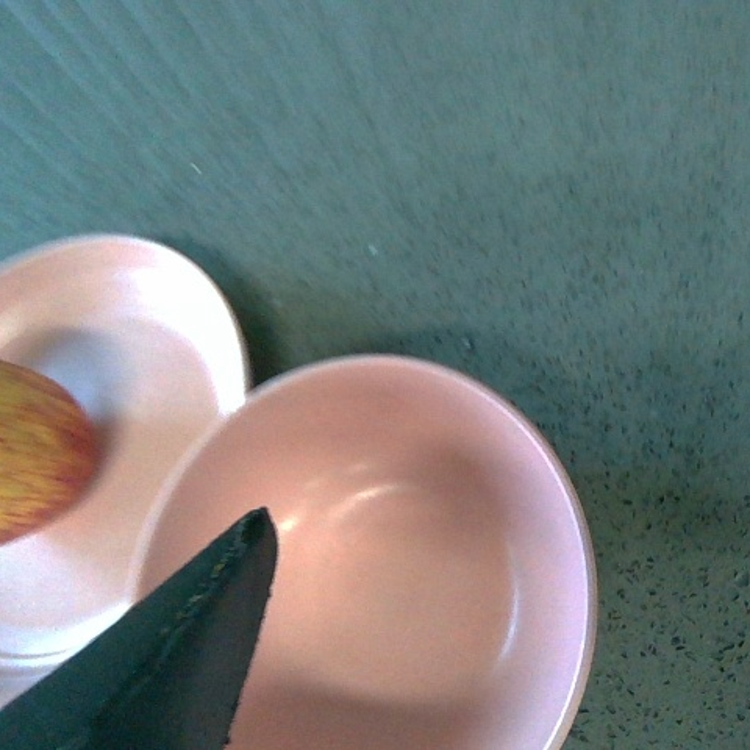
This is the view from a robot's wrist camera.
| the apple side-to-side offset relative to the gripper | Left by 17 cm |
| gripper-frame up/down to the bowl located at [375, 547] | Down by 10 cm |
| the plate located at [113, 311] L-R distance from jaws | Left by 17 cm |
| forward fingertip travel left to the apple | 10 cm |
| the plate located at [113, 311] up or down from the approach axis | Down |
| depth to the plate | 30 cm |
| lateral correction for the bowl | Left |
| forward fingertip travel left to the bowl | 9 cm |
